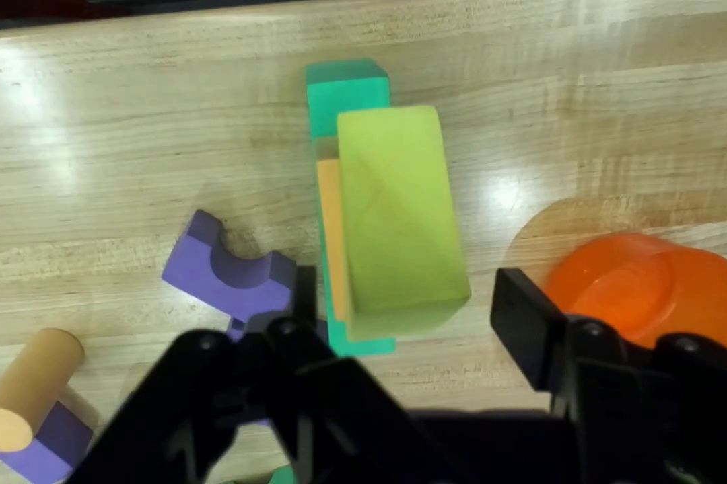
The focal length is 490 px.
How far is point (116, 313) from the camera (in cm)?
35.6
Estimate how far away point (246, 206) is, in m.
0.320
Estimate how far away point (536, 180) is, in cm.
31.7
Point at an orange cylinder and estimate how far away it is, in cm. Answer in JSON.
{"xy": [5, 421], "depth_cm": 29.6}
